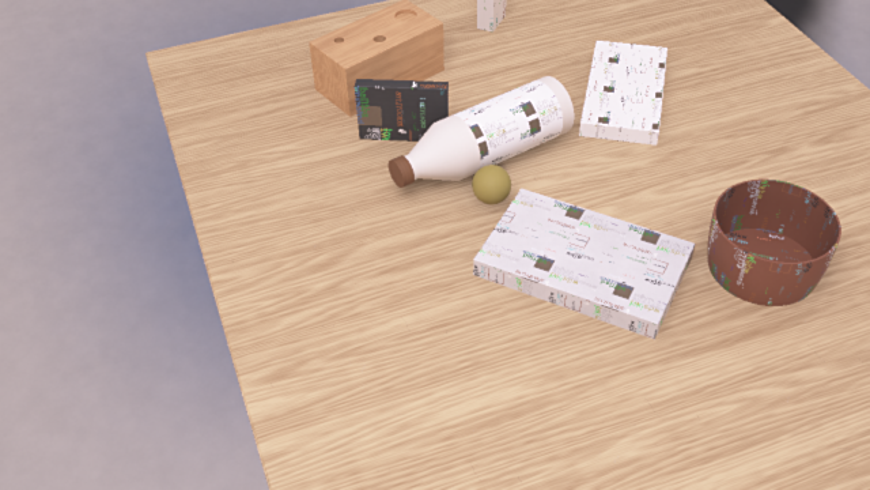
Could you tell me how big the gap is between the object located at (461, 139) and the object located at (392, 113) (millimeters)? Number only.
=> 12
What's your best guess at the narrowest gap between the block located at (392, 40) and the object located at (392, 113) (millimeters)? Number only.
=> 30
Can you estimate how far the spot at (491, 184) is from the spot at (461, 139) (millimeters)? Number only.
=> 55
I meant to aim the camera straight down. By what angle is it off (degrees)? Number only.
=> 45
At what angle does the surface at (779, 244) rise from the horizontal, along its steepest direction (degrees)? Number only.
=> 0
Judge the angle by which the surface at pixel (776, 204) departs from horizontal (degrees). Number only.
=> 87
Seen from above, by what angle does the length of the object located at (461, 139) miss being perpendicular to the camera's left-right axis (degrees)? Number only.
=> 58
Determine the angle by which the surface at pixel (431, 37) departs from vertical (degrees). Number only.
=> 1
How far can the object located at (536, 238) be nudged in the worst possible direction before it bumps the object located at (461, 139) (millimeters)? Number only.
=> 48
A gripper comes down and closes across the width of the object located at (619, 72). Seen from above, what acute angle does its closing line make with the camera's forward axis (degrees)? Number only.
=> 77
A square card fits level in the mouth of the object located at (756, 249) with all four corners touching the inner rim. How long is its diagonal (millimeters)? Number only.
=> 107
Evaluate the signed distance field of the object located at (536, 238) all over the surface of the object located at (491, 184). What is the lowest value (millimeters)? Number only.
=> 10
